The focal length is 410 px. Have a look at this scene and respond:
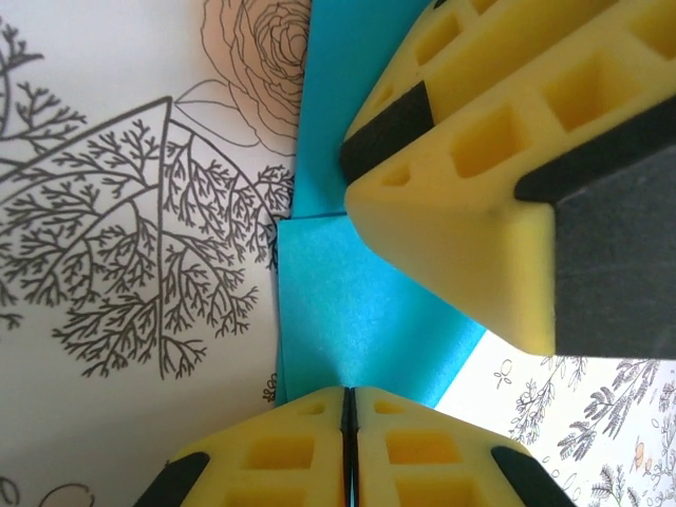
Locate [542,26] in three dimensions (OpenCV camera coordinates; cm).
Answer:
(3.1, -3.5, 6.3)

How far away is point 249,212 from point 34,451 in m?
0.051

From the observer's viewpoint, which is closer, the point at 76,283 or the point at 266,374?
the point at 76,283

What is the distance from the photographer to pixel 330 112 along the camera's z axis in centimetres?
8.5

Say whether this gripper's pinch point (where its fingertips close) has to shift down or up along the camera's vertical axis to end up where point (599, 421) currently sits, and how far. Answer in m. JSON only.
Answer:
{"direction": "down", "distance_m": 0.041}

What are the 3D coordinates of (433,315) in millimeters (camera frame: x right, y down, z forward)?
(24, 16, 107)

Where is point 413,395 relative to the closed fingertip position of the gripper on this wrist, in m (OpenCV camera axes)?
(0.017, 0.002, 0.013)

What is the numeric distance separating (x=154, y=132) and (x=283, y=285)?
3.6cm

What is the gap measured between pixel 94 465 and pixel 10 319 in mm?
28

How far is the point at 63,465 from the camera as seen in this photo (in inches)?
2.54

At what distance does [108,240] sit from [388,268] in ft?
0.192

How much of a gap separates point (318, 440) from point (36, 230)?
54 mm

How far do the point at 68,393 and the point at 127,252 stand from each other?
0.024 metres

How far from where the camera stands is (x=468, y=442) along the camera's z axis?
0.213 ft

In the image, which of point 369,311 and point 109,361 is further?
point 369,311

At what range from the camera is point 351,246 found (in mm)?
91

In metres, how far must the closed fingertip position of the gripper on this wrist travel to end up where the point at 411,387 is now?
0.020

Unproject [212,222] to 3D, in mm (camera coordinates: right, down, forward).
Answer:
(-23, -6, 75)

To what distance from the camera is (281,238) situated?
8.2 cm

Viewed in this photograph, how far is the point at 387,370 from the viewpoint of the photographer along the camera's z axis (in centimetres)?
10.1

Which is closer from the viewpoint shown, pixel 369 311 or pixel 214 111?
pixel 214 111

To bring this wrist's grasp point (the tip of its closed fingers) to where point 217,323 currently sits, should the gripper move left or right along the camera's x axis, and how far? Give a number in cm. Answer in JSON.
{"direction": "left", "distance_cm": 2.5}

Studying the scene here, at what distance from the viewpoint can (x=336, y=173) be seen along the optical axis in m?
0.088

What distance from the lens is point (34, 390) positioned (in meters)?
0.061

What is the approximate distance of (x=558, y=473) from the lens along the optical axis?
163 mm
